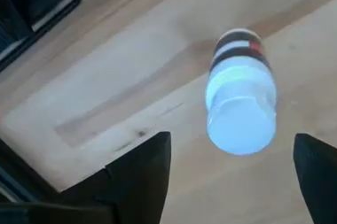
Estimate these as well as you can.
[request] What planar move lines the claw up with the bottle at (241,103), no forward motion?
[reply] Right: 2mm, then up: 18mm.
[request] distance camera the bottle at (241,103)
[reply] 107mm.
